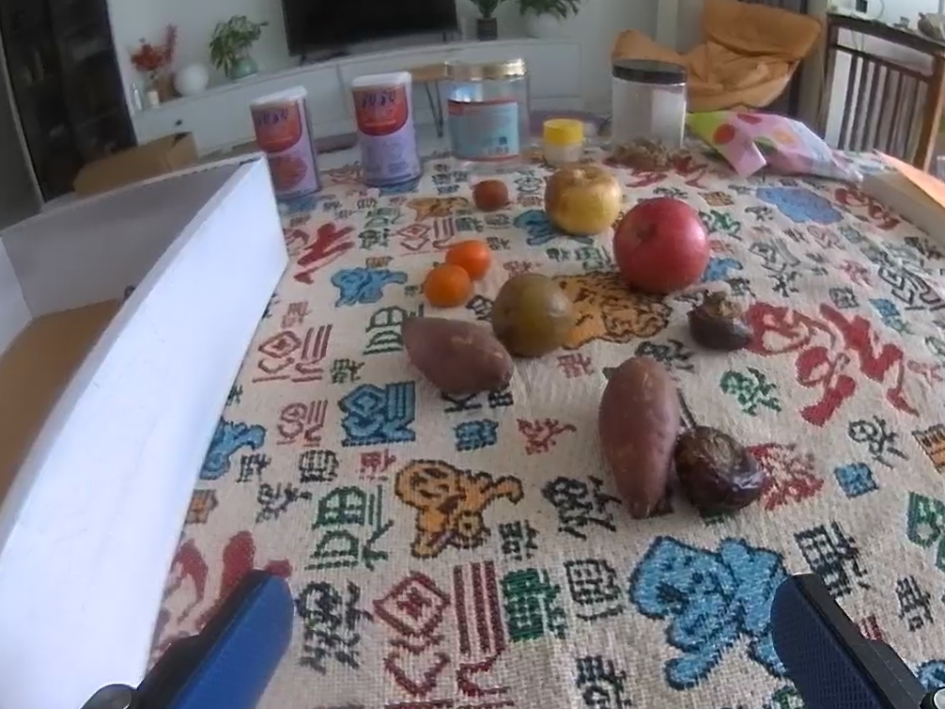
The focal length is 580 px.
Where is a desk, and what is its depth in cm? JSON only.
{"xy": [865, 560], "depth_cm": 23.3}
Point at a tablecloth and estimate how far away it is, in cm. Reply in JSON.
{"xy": [583, 673], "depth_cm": 20.5}
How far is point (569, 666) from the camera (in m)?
0.21
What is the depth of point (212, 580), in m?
0.24
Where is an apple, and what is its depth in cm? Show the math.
Location: (660, 243)
Endpoints: (650, 198), (671, 294)
Size in the image = sqrt((671 - 650)^2 + (294 - 198)^2) = 98 px
True size ≈ 6.7 cm
Distance = focal length * true size / size in the image = 580 * 6.7 / 98 = 39.7 cm
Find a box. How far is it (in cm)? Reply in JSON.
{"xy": [67, 391], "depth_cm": 18.4}
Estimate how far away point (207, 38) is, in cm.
223.6
